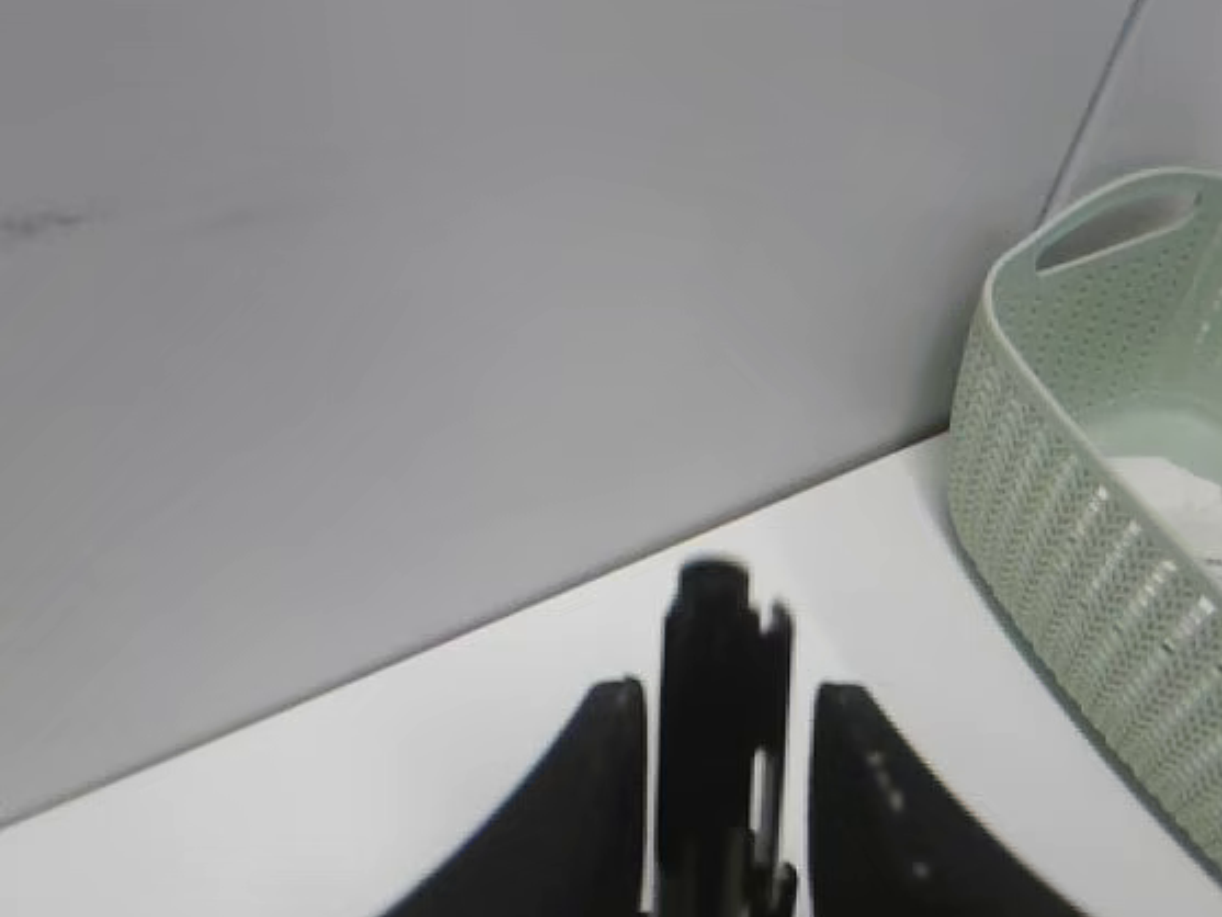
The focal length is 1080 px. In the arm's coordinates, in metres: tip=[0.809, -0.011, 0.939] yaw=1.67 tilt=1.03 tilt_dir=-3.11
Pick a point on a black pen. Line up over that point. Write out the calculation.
Black pen: pixel (714, 753)
Spot straight below the gripper: (723, 753)
Error right in the picture ≈ -0.002 m
Error up in the picture ≈ -0.005 m
Picture right, in the arm's axes = (cos(yaw), sin(yaw)) = (cos(1.67), sin(1.67)) = (-0.099, 0.995)
Picture up, in the arm's axes = (-sin(yaw), cos(yaw)) = (-0.995, -0.099)
Move = error right × picture right + error up × picture up = -0.002 × (-0.099, 0.995) + (-0.005) × (-0.995, -0.099) = (0.005, -0.001) m
New position = tip + move = (0.809, -0.011) + (0.005, -0.001) = (0.814, -0.012) m
Distance to move = √(0.005² + (-0.001)²) = 0.005 m
Lined up to begin with (within 0.02 m)? 0.005 < 0.02, so yes
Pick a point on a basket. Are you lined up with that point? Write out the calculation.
Basket: pixel (1141, 621)
Spot straight below the gripper: (723, 753)
Error right in the picture ≈ 0.107 m
Error up in the picture ≈ 0.076 m
Picture right, in the arm's axes = (cos(yaw), sin(yaw)) = (cos(1.67), sin(1.67)) = (-0.099, 0.995)
Picture up, in the arm's axes = (-sin(yaw), cos(yaw)) = (-0.995, -0.099)
Move = error right × picture right + error up × picture up = 0.107 × (-0.099, 0.995) + 0.076 × (-0.995, -0.099) = (-0.086, 0.099) m
New position = tip + move = (0.809, -0.011) + (-0.086, 0.099) = (0.723, 0.088) m
Distance to move = √((-0.086)² + 0.099²) = 0.131 m
Lined up (within 0.02 m)? 0.131 ≥ 0.02, so no
